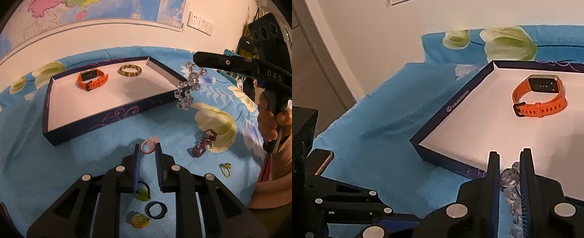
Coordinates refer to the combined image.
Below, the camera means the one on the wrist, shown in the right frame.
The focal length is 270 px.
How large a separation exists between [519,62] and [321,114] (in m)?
1.25

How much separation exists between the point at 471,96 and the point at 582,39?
0.617ft

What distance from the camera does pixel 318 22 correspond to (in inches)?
48.99

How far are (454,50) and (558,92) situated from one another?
31.0 centimetres

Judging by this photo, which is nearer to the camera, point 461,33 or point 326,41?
point 461,33

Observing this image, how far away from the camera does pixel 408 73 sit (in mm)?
588

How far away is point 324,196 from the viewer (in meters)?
0.21

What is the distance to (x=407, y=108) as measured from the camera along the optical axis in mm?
460

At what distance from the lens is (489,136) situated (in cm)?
31.6

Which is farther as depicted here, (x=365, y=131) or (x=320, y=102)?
(x=320, y=102)

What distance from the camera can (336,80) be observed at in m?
1.39

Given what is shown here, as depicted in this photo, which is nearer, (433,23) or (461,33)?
(461,33)

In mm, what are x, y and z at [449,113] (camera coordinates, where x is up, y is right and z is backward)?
(8, 16, -361)

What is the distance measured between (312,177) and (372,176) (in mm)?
128

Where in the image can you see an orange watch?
(540, 96)

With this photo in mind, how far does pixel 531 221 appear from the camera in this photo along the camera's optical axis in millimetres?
73

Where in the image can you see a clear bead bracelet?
(511, 200)

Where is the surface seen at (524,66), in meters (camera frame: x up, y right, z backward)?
(0.075, 0.122, -0.363)

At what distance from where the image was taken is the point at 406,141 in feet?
1.26
